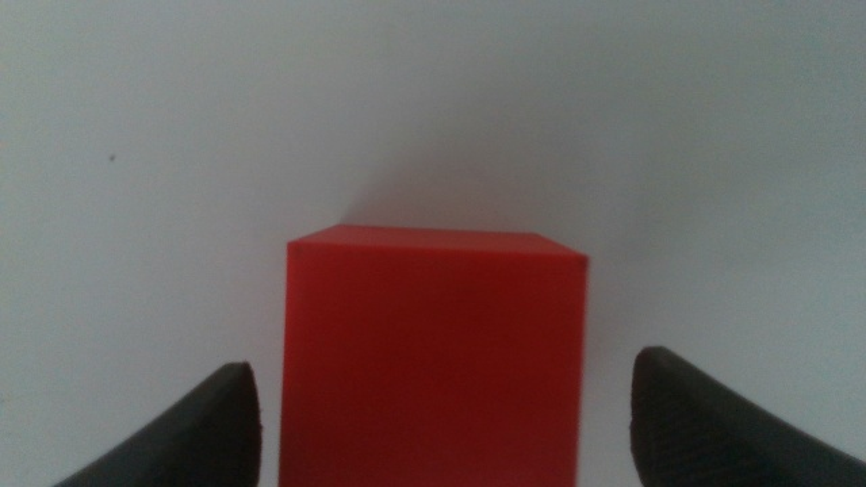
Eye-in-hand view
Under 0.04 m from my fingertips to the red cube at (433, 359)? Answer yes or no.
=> Yes
